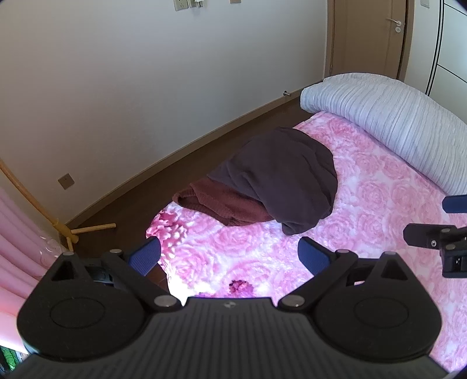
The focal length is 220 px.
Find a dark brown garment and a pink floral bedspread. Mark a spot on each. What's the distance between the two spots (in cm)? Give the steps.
Dark brown garment: pixel (208, 196), depth ≈ 57.3 cm
Pink floral bedspread: pixel (208, 258), depth ≈ 49.6 cm
Difference in the image plane ≈ 14.4 cm
Depth difference = 57.3 - 49.6 = 7.7 cm
Straight-line distance = sqrt(difference in the image plane^2 + depth difference^2) = sqrt(14.4^2 + 7.7^2) = 16.3 cm
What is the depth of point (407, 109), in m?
0.653
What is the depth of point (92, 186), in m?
1.209
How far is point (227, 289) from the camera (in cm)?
45.5
